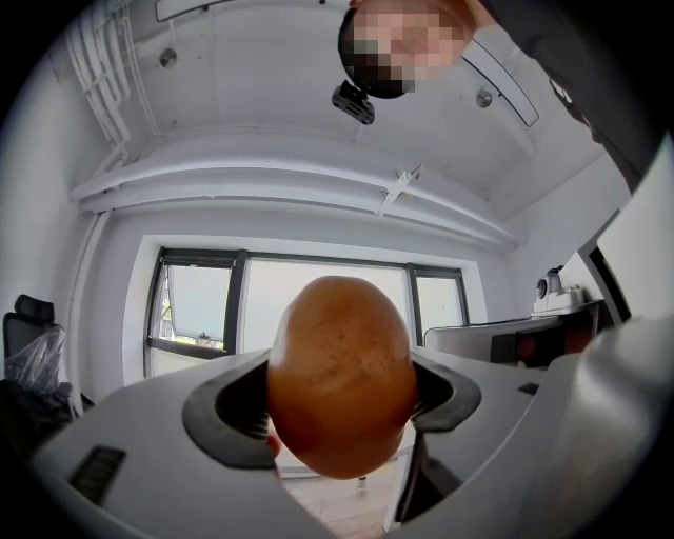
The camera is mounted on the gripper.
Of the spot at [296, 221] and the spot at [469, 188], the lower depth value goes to the spot at [296, 221].
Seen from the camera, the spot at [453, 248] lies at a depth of 5.1 feet.
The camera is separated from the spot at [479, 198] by 4.3 feet.
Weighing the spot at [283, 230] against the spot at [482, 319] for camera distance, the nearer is the spot at [283, 230].
